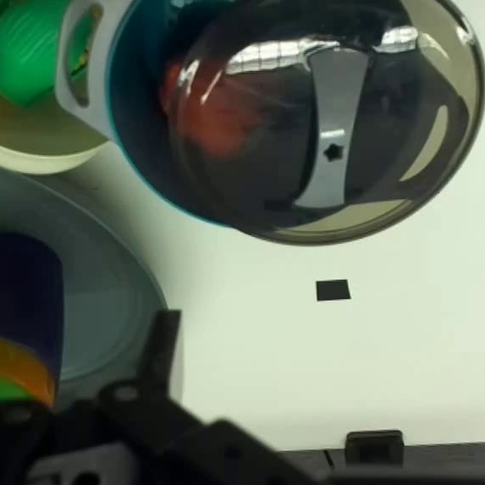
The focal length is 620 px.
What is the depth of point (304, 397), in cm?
47.0
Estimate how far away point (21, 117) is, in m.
0.264
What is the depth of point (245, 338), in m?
0.427
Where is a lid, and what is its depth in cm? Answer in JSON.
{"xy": [327, 96], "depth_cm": 20.9}
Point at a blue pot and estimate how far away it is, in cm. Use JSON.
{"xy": [154, 10], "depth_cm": 21.0}
